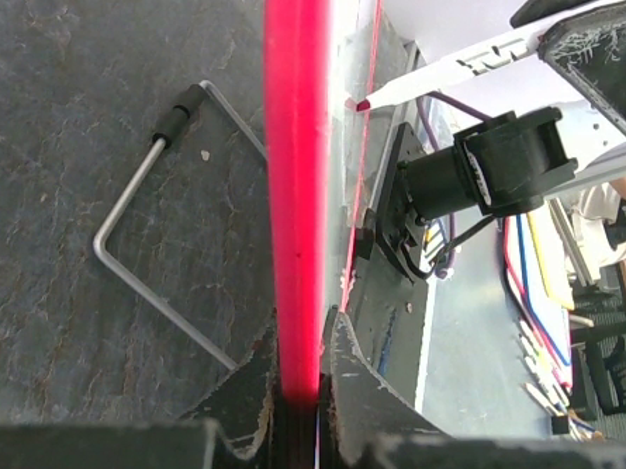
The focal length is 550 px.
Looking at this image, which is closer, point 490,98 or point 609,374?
point 490,98

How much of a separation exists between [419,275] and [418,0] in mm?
397

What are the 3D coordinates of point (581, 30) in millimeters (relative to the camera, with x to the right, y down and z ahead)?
(88, -67, 182)

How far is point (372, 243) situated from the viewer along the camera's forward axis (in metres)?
0.443

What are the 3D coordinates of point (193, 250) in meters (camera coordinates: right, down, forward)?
(-0.063, 0.009, 0.293)

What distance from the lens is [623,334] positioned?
3596 millimetres

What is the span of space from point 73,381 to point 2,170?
88mm

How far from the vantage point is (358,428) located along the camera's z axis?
7.3 centimetres

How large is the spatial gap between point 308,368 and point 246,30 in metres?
0.363

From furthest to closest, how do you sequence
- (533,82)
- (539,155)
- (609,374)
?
(609,374) > (533,82) > (539,155)

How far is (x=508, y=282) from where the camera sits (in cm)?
81.2

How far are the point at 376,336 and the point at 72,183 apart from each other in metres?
0.266

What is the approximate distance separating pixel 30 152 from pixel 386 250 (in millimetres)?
311

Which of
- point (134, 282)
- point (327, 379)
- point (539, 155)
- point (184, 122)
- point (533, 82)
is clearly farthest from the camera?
point (533, 82)

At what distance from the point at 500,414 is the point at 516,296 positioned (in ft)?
0.757

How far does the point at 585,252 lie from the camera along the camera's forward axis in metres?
1.460

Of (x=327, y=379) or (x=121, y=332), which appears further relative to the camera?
(x=121, y=332)

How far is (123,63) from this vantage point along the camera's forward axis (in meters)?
0.290

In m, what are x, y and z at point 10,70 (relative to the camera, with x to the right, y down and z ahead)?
(-0.128, -0.069, 0.233)

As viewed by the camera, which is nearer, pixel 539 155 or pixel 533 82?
pixel 539 155

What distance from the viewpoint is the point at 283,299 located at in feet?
0.250

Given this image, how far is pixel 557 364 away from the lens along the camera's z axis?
88.3 cm

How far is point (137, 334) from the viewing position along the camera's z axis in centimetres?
24.7
